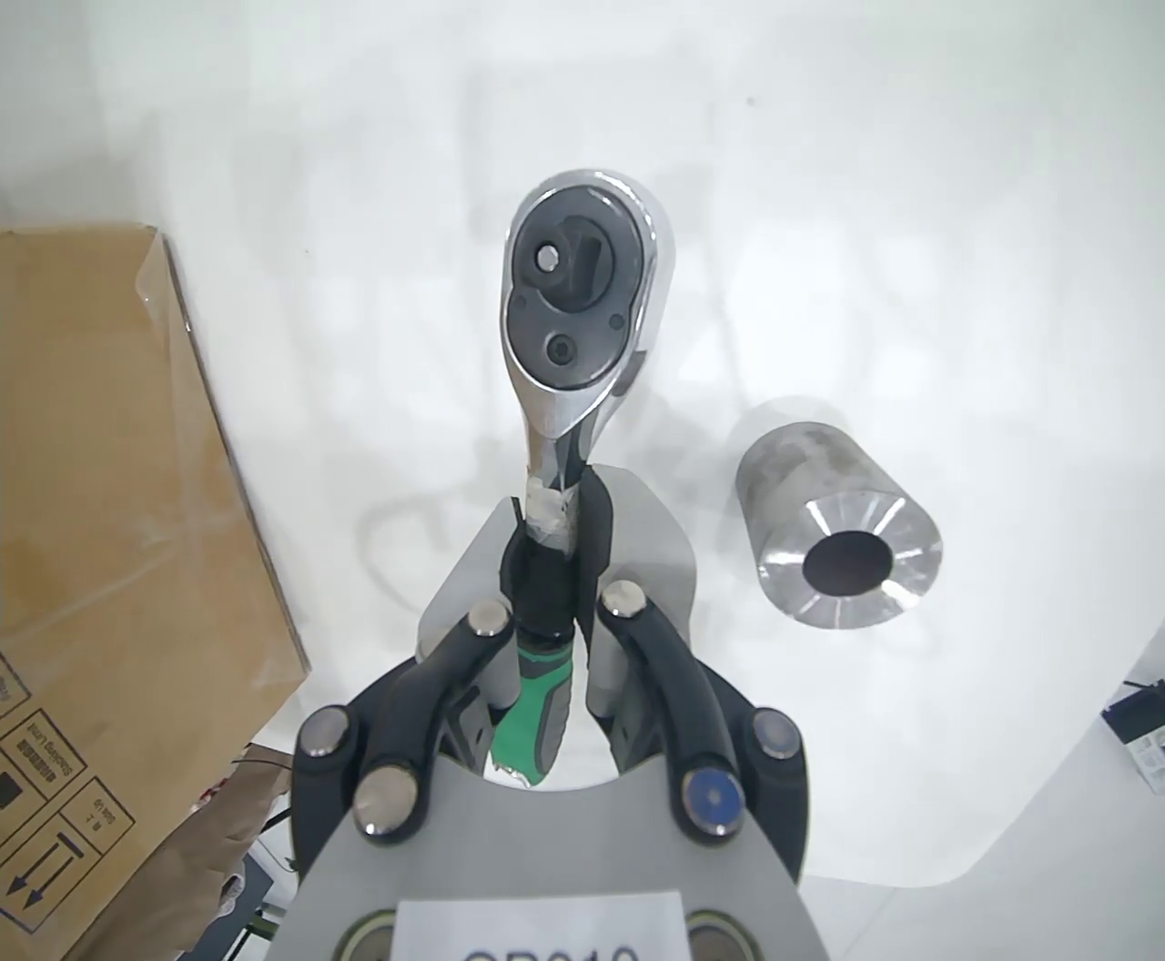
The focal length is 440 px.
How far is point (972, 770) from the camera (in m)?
0.17
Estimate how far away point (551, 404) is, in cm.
9.5
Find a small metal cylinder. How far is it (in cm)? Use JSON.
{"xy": [847, 551], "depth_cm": 10.1}
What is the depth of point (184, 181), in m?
0.14
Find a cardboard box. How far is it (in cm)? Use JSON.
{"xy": [151, 645], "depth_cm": 16.5}
